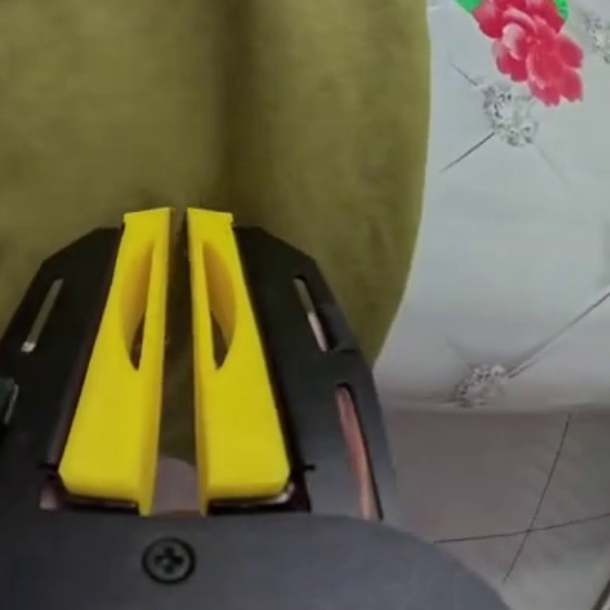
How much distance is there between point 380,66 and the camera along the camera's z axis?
22.6cm

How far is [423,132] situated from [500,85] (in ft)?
0.355

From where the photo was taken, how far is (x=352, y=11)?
0.219m

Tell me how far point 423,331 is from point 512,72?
0.198m

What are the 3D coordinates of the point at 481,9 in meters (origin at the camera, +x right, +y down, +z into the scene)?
(0.154, -0.209, 0.280)

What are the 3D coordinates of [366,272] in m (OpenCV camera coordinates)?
(0.034, -0.017, 0.244)

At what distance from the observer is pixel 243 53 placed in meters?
0.212

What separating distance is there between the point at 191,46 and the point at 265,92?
60 millimetres

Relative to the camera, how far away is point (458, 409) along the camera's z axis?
0.329m

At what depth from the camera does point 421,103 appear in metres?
0.235

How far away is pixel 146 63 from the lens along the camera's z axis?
0.217 metres

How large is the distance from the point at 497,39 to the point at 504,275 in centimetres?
17.2

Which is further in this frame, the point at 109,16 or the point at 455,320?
the point at 455,320

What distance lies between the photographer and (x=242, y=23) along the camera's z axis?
0.210 m

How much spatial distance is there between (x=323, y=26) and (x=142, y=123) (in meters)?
0.119

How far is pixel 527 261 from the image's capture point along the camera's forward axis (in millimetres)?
297

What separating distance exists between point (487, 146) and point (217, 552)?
0.992ft

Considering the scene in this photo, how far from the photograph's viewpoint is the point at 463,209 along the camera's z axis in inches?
11.13

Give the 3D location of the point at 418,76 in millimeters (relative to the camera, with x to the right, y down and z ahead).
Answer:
(74, -127, 233)

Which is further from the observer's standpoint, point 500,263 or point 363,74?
point 500,263
